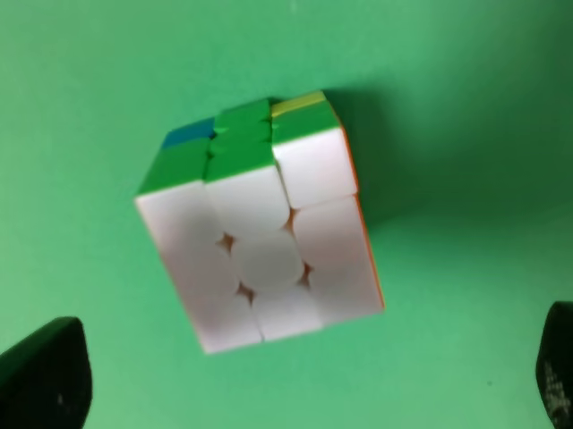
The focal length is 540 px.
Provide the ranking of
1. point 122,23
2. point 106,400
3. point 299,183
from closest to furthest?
point 299,183 < point 122,23 < point 106,400

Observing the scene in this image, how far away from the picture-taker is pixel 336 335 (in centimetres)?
23.6

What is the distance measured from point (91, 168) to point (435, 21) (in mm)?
129

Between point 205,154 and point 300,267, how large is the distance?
44mm

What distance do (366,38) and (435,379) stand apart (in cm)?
15.6

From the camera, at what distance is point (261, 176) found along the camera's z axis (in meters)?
0.144

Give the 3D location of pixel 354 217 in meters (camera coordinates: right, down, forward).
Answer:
(0.019, 0.002, 0.151)

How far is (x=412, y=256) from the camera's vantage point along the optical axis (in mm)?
222

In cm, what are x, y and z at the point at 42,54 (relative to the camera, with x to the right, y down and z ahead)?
(-7.9, -5.1, 17.8)

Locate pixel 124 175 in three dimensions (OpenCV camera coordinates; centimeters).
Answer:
(-5.8, -1.3, 19.8)

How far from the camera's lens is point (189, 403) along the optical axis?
0.812 ft

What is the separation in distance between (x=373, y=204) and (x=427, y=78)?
0.050m

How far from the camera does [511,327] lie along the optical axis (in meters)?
0.240

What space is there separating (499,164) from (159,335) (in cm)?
15.3

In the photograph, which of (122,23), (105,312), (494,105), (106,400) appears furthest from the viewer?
(106,400)

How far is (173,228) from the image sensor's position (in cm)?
14.9

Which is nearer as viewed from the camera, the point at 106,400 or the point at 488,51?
the point at 488,51

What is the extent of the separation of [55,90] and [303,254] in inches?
3.99

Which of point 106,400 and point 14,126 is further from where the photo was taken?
point 106,400

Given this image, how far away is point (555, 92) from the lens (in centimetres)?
19.5

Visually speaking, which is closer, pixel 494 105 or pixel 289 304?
pixel 289 304

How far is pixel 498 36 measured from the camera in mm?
185

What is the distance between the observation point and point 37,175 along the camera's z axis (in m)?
0.196
